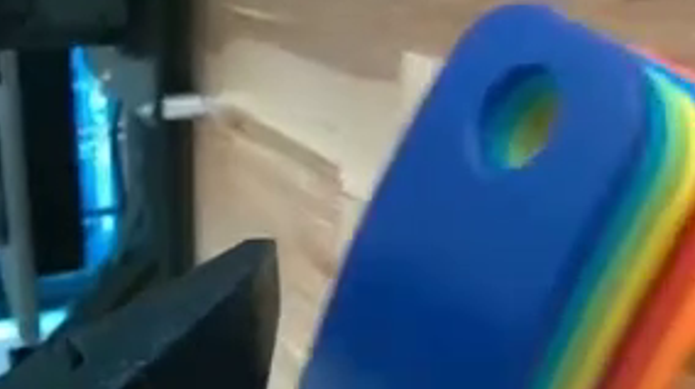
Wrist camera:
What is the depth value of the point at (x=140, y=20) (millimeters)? ~398mm.
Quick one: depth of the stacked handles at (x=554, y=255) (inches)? ~3.0in.
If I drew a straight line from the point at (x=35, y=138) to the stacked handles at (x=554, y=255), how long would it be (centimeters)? ~73.8cm.
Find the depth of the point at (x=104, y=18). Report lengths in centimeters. ~39.8cm.
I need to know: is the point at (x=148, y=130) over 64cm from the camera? Nope.
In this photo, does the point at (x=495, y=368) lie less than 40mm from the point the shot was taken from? Nope.
